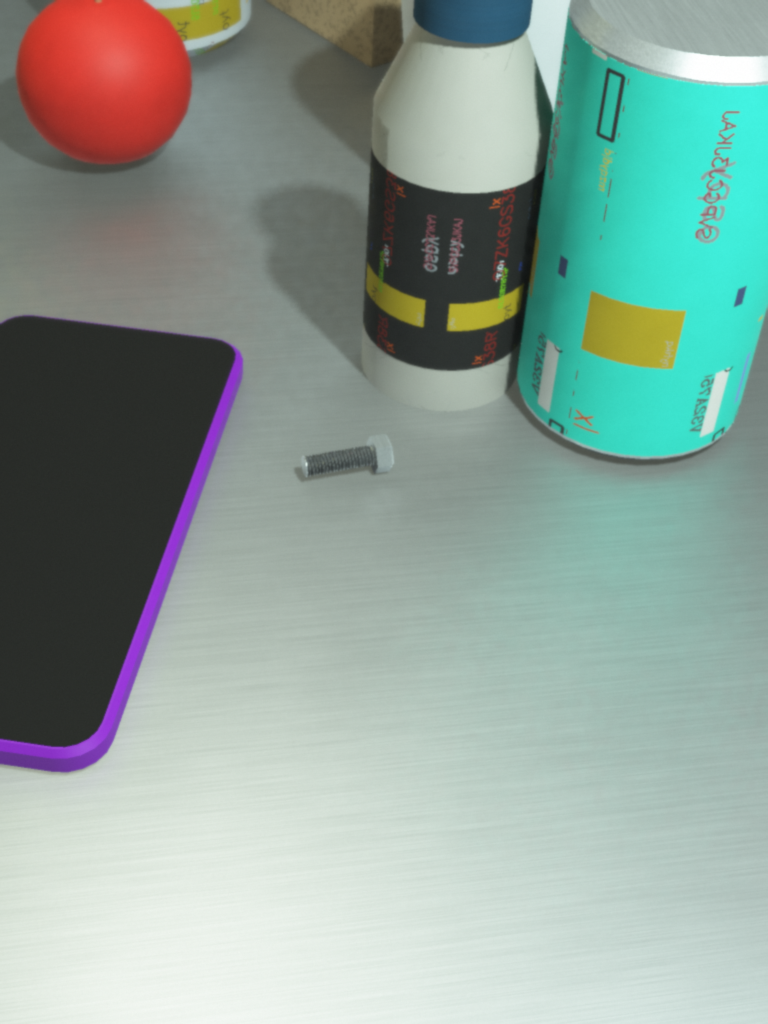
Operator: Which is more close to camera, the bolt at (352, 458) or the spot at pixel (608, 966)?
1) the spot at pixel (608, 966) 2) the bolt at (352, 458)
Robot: 1
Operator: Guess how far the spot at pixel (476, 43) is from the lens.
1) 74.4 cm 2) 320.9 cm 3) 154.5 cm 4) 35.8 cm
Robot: 4
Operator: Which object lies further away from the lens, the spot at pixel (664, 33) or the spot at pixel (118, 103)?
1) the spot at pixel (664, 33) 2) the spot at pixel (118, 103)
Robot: 2
